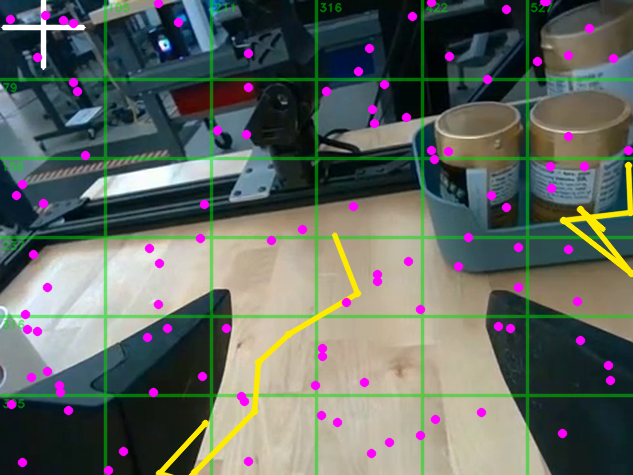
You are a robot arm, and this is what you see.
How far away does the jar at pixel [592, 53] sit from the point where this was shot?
11.1 inches
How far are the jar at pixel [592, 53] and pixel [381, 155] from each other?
9.9 inches
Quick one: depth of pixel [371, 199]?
18.5 inches
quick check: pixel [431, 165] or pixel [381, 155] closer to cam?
pixel [431, 165]
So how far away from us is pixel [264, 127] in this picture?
17.0 inches
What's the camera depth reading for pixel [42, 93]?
147.4 inches
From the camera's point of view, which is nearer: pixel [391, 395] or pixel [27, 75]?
pixel [391, 395]
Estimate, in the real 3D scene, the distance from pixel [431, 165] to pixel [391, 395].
7.7 inches
